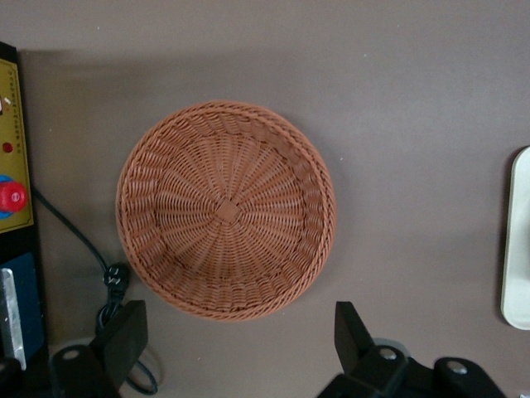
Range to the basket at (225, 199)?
The depth is 46 cm.
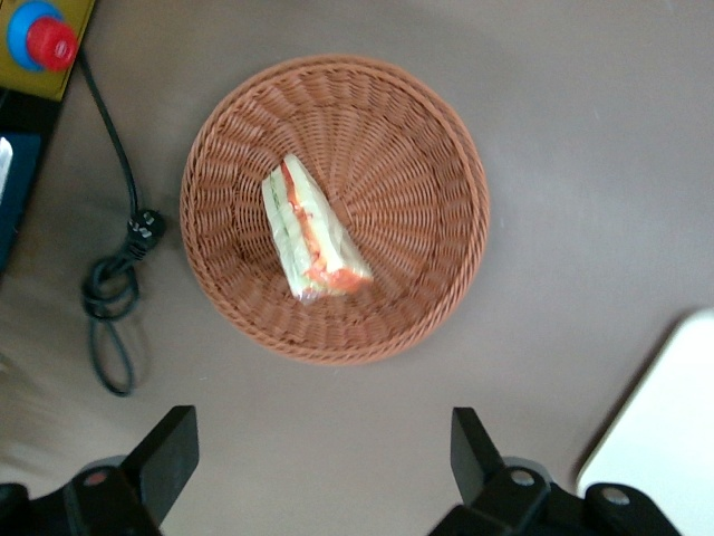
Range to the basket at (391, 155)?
The depth is 43 cm.
